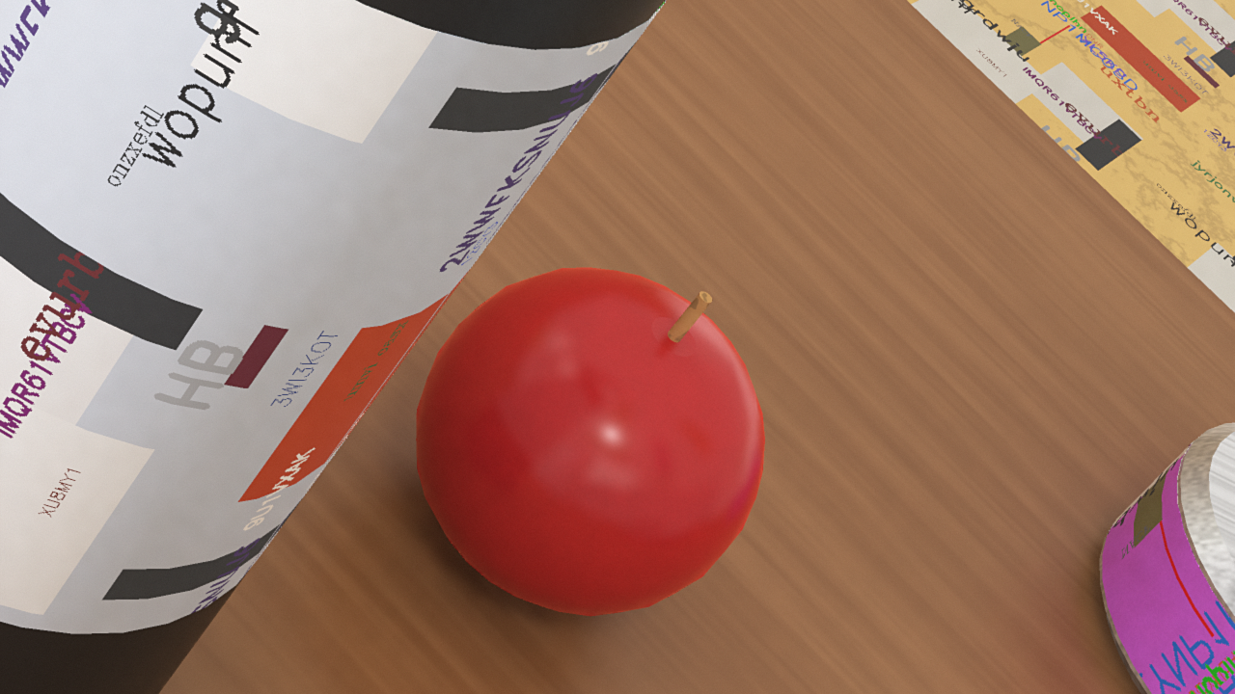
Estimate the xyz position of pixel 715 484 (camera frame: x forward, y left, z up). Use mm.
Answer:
(506, -16, -23)

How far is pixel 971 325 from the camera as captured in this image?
0.67 meters

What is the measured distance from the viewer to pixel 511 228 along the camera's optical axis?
60.5 cm

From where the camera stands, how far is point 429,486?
0.52m

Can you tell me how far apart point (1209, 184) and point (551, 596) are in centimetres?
205.9

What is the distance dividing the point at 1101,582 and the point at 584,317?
0.540ft

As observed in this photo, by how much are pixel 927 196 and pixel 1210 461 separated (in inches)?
4.39

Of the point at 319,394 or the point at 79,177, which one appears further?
the point at 319,394

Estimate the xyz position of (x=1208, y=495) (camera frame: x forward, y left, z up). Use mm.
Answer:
(607, -117, -30)

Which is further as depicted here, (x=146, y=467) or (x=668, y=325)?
(x=668, y=325)

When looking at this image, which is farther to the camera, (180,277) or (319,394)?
(319,394)

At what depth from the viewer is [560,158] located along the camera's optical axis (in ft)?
2.07

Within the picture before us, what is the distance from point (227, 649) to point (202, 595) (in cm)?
6.1

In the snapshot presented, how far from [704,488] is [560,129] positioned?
13.5cm

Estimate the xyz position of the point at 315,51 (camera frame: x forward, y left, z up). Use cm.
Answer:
(34.9, 3.4, 3.4)

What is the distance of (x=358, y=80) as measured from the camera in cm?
35.2

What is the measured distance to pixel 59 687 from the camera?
42.7 centimetres

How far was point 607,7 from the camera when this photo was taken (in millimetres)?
358

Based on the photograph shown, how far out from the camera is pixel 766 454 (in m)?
0.60

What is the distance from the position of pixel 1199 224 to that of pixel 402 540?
1990 millimetres

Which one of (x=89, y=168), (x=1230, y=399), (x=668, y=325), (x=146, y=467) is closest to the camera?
(x=89, y=168)

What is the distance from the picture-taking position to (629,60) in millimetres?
670

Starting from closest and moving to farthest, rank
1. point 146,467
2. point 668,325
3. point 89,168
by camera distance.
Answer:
1. point 89,168
2. point 146,467
3. point 668,325
